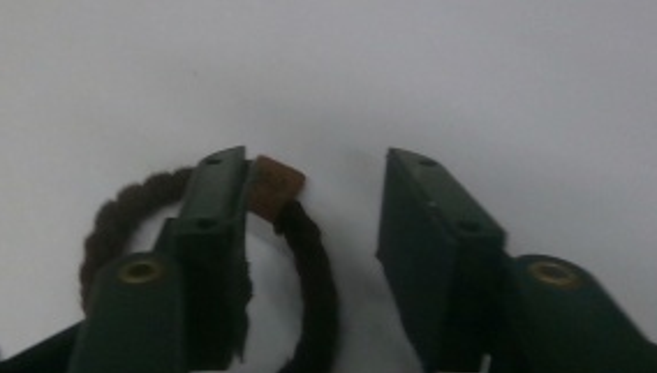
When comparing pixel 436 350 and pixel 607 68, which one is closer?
pixel 436 350

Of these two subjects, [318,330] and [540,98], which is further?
[540,98]

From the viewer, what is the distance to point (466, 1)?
0.161 m

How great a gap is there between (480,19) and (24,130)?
14.0 centimetres

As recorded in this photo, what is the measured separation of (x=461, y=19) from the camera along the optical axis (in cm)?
15.8

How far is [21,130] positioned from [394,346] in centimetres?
11.7

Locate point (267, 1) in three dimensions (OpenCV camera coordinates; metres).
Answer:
(-0.020, -0.060, 0.159)

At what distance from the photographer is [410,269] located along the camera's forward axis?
8.6 cm

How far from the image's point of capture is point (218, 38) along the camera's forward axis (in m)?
0.152

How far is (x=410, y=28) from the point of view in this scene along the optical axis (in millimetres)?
156

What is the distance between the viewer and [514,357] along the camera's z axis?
0.217 ft

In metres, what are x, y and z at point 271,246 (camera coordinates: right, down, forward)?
(-0.014, 0.015, 0.125)

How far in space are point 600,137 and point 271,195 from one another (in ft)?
0.288

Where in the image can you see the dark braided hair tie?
[308,279]

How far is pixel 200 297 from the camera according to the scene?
0.074 meters

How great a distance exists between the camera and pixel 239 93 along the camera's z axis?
14.3 cm

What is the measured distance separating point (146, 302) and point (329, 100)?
0.304 feet

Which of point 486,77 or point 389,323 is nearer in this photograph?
point 389,323
